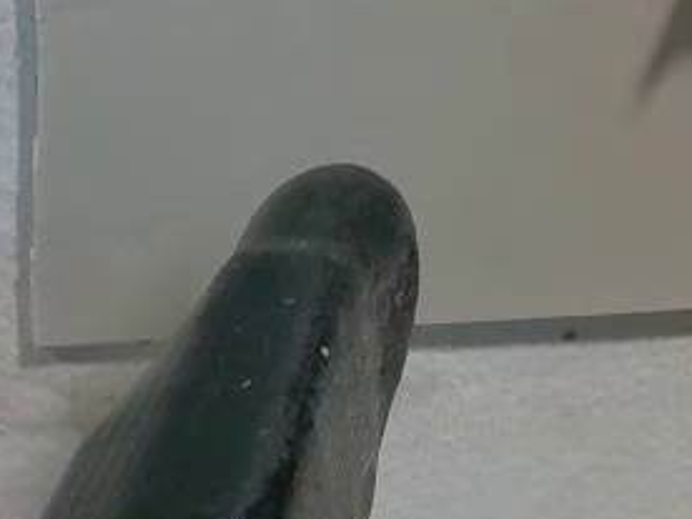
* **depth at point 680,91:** 245mm
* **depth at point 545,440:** 302mm
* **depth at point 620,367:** 293mm
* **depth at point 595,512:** 322mm
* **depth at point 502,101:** 237mm
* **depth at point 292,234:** 84mm
